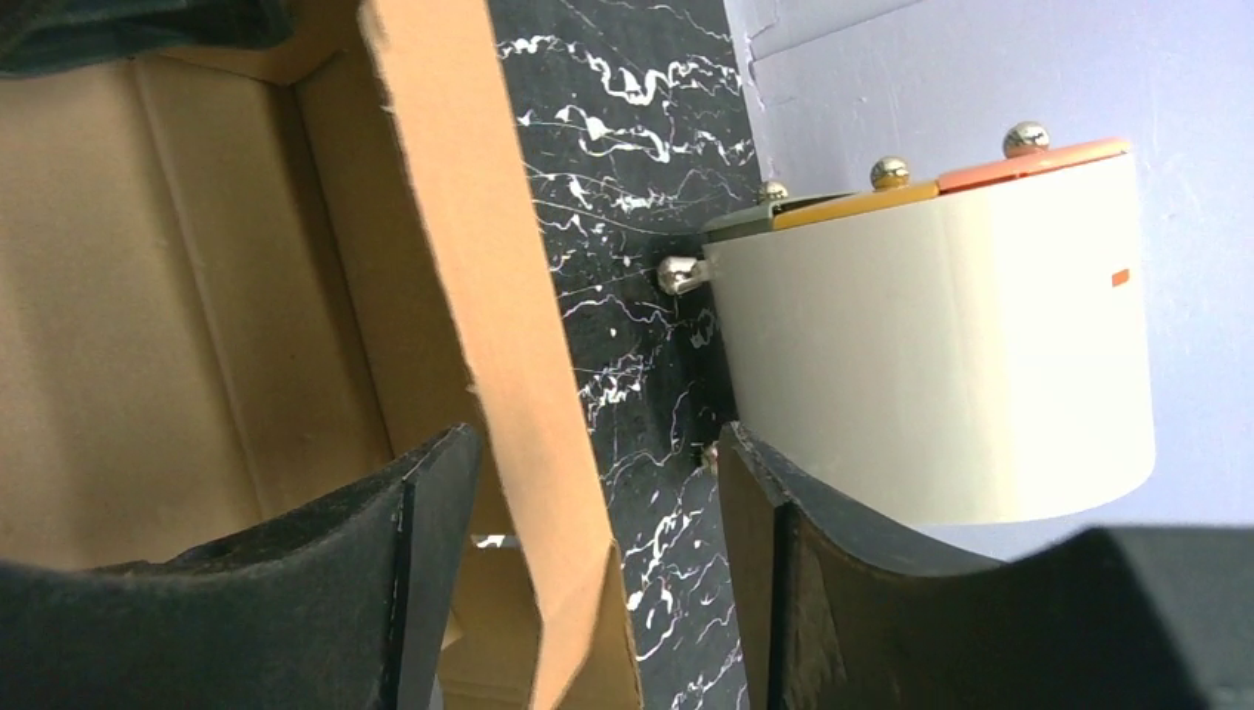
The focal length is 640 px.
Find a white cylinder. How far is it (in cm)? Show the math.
Position in the image: (933, 318)
Edge pixels: (918, 203), (985, 522)
Size in pixels = sqrt((985 - 918)^2 + (522 - 203)^2) = 326 px
Real size ≈ 15.9 cm
Depth = focal length * real size / size in pixels = 640 * 15.9 / 326 = 31.2 cm
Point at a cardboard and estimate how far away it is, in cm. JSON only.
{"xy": [280, 306], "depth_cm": 21.4}
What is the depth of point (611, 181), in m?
0.39
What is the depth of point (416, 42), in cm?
15.3
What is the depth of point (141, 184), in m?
0.18
